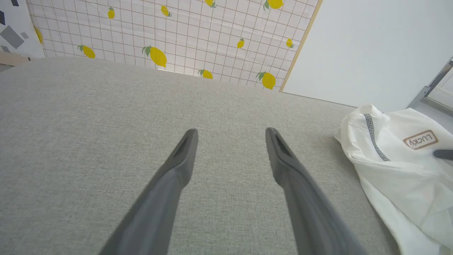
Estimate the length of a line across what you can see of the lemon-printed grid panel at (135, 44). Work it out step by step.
Real span: about 127.7 cm
Edge pixels: (43, 44), (300, 44)
Apparent span = 300 - 43 = 257 px
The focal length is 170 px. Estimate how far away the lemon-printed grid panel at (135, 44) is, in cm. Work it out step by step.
Depth = focal length * real span / apparent span = 170 * 127.7 / 257 = 84.5 cm
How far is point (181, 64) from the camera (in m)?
0.892
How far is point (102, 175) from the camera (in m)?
0.176
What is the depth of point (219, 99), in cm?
34.0
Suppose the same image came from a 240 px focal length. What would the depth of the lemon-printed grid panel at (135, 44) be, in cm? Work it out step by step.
Depth = focal length * real span / apparent span = 240 * 127.7 / 257 = 119.3 cm
